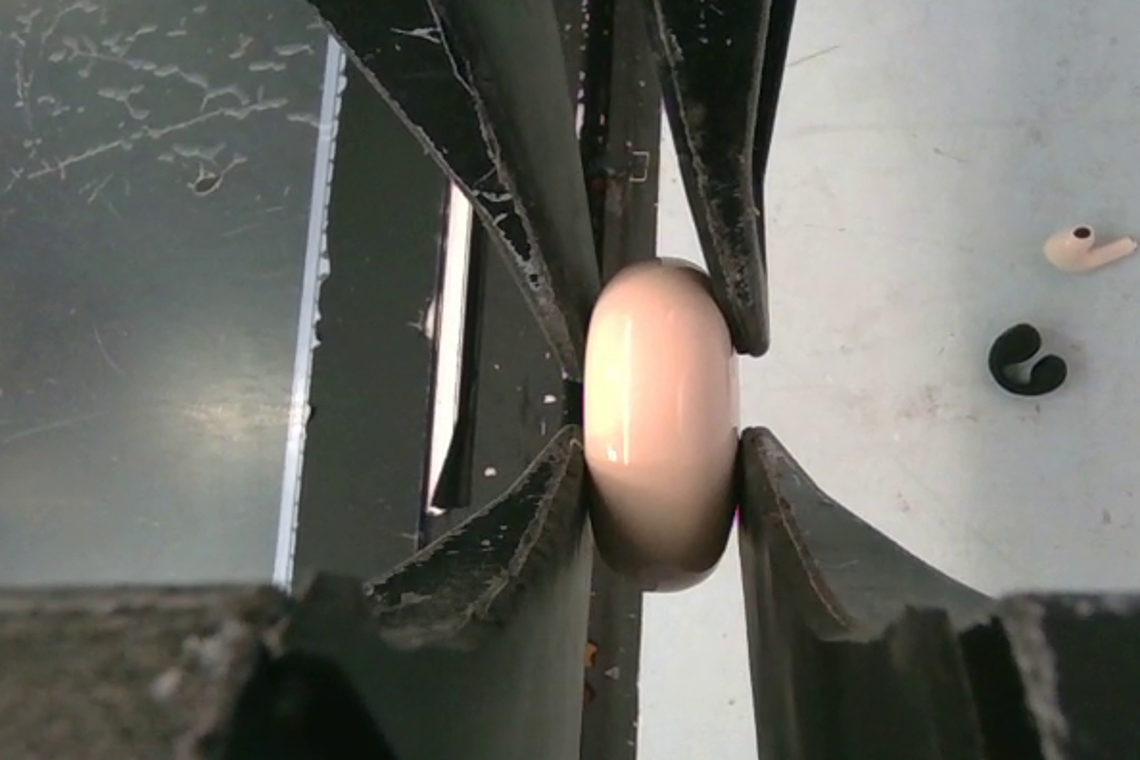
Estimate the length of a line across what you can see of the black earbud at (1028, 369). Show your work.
Real size: about 2.6 cm
Endpoints: (999, 336), (1048, 392)
Size in the image = sqrt((1048 - 999)^2 + (392 - 336)^2) = 74 px
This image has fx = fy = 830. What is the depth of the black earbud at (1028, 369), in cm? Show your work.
Depth = focal length * real size / size in the image = 830 * 2.6 / 74 = 29.2 cm
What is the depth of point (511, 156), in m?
0.109
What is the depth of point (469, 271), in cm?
35.5
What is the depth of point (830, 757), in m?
0.061
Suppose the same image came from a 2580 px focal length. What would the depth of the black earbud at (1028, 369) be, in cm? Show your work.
Depth = focal length * real size / size in the image = 2580 * 2.6 / 74 = 90.6 cm
